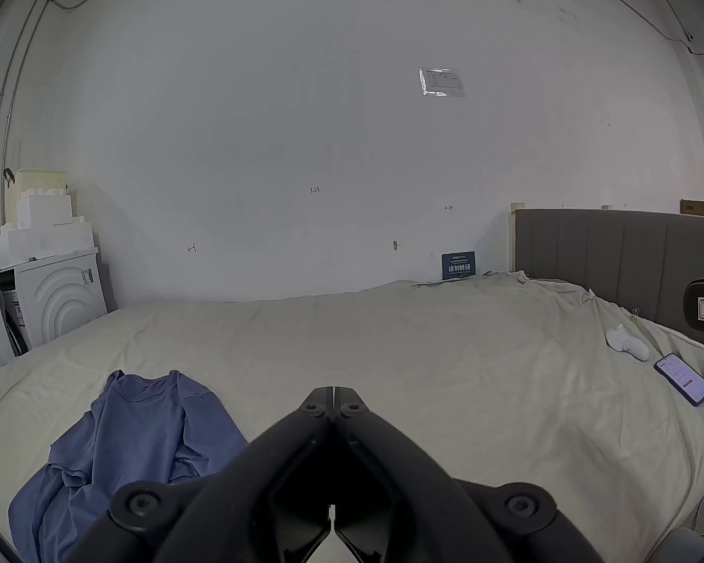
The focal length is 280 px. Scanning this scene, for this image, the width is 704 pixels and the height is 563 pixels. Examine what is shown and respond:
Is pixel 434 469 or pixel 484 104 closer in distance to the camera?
pixel 434 469

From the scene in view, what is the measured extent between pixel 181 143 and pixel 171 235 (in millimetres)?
469

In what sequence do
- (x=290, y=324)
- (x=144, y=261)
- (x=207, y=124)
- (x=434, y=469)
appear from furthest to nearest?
1. (x=144, y=261)
2. (x=207, y=124)
3. (x=290, y=324)
4. (x=434, y=469)

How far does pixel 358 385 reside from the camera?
507mm

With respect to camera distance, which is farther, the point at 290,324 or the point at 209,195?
the point at 209,195

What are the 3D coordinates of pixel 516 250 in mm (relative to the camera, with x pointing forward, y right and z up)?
(1145, 770, 135)

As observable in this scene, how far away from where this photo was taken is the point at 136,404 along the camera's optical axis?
40.9 cm

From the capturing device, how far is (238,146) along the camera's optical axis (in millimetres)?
1105

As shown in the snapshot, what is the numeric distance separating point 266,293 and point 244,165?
1.992 feet

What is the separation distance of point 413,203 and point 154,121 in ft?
4.604

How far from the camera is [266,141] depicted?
43.67 inches

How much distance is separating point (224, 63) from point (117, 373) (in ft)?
4.643

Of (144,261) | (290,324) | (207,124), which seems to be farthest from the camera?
(144,261)

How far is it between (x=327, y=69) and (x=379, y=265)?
96.9 centimetres

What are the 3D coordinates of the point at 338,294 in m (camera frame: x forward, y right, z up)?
(1.136, -0.055, -0.054)

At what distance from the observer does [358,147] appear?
44.75 inches

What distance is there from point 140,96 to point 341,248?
142.2 cm

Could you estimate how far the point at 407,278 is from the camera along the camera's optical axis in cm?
126.7

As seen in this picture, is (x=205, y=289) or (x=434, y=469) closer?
(x=434, y=469)

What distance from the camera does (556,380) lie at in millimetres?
412

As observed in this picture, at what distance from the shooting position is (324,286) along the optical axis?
1.257m

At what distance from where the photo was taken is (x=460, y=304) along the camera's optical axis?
2.811 ft

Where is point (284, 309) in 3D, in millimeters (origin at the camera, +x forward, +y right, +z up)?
(997, -248, -104)
